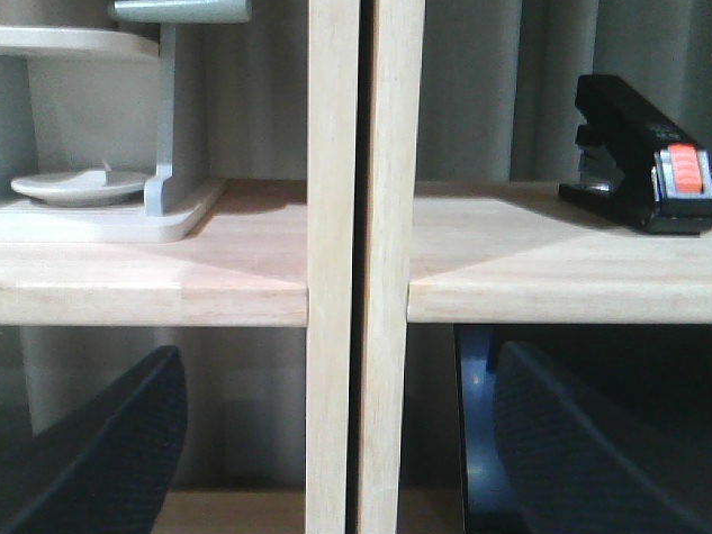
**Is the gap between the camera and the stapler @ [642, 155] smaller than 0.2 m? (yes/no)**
No.

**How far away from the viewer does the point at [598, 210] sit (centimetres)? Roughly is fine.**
~39 cm.

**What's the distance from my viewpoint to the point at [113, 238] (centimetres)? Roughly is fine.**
~29 cm.

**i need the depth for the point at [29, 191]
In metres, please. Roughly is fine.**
~0.33 m.

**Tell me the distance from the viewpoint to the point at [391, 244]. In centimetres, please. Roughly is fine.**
~23 cm.

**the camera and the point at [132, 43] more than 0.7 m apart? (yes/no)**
No.

